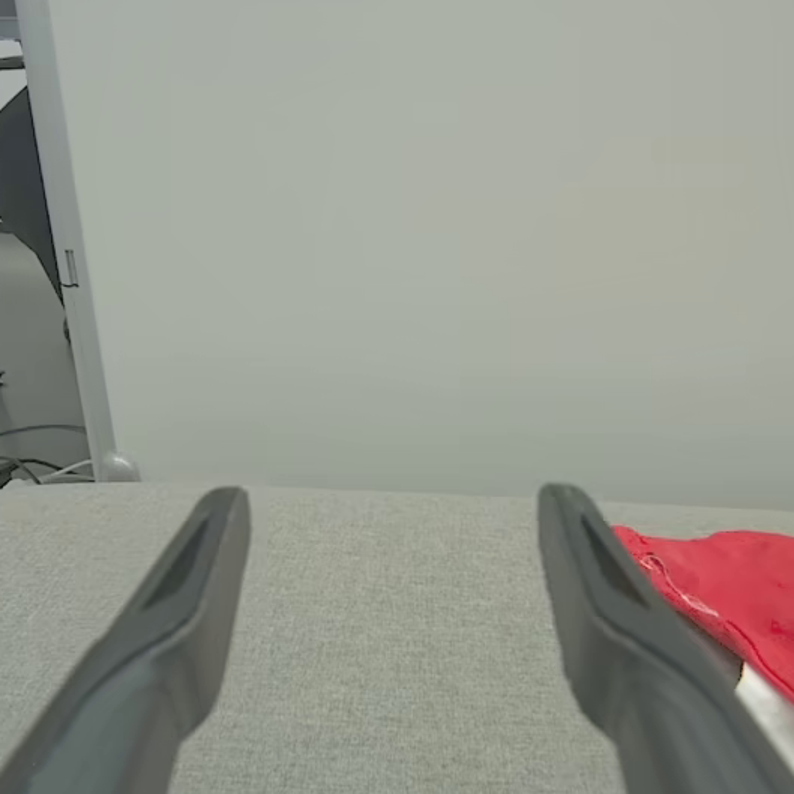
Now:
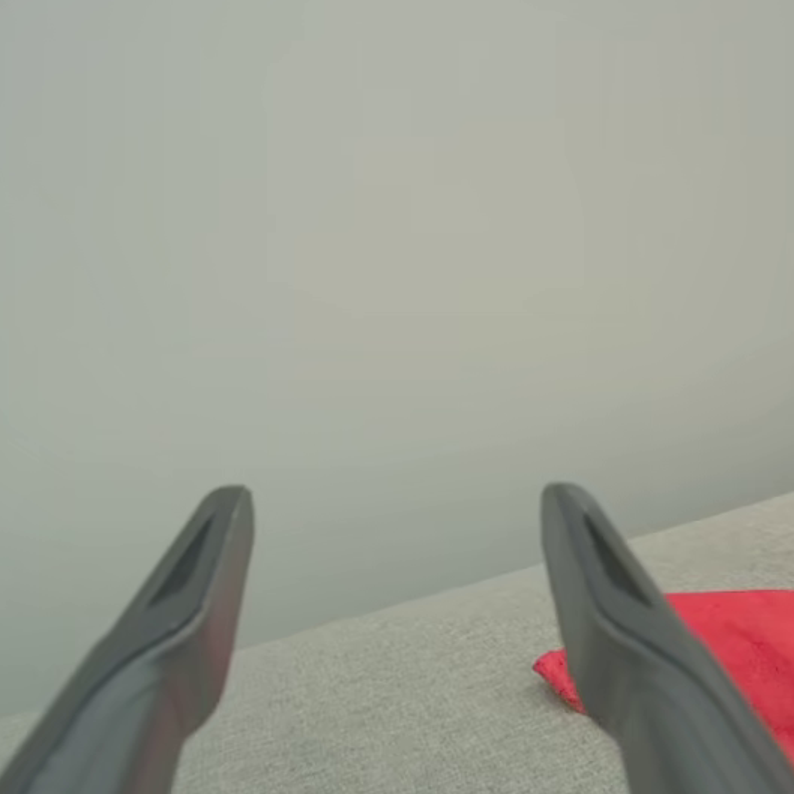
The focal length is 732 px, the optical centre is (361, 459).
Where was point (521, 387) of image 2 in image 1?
out of view
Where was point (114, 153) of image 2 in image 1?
[497, 51]
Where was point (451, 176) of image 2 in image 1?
out of view
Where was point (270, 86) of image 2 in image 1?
[654, 11]
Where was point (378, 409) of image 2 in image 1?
[658, 337]
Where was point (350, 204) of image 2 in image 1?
[694, 136]
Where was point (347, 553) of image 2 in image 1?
[584, 465]
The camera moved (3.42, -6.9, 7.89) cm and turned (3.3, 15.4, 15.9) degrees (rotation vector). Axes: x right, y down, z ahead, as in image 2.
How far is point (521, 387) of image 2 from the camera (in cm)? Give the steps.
Same point in image 1: out of view, so can't triangulate
Estimated depth ≈ 62.9 cm
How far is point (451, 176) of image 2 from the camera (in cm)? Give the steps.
Same point in image 1: out of view, so can't triangulate
Estimated depth ≈ 54.3 cm
